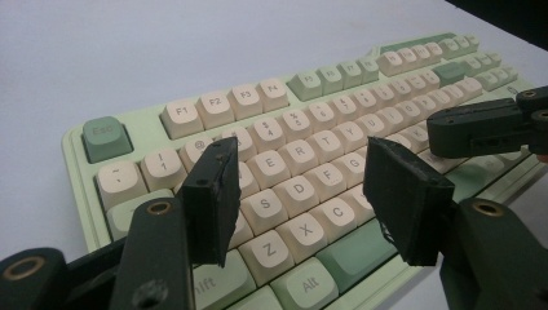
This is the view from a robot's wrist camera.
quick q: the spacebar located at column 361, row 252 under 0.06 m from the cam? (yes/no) No
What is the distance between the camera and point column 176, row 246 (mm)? 56
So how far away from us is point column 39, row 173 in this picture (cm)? 15.2
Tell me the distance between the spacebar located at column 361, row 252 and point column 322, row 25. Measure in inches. 11.5
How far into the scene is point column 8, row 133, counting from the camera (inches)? 6.5
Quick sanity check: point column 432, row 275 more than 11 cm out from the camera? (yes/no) Yes
